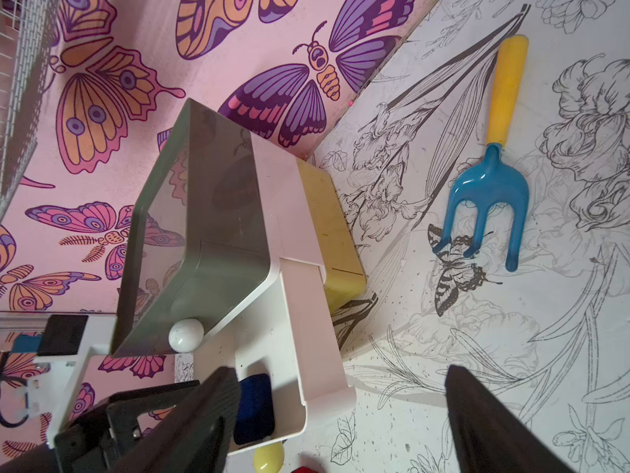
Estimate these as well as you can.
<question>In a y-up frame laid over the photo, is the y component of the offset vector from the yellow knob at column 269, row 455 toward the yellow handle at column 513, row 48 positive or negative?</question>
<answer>Positive.</answer>
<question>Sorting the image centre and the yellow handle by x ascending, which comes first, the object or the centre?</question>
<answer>The centre.</answer>
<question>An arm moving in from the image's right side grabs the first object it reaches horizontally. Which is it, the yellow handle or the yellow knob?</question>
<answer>The yellow handle.</answer>
